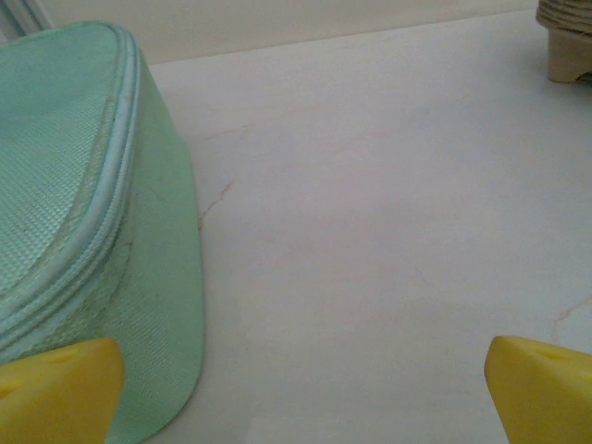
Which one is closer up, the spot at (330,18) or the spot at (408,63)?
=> The spot at (408,63).
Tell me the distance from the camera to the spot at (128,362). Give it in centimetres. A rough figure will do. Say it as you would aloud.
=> Eleven centimetres.
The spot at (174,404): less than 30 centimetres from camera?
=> Yes.
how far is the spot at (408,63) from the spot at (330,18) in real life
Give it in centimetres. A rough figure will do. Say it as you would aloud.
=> Fourteen centimetres.
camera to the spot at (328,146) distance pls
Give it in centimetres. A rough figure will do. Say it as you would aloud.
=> Twenty-six centimetres.
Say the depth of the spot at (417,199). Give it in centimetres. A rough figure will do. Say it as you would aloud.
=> Twenty-one centimetres.
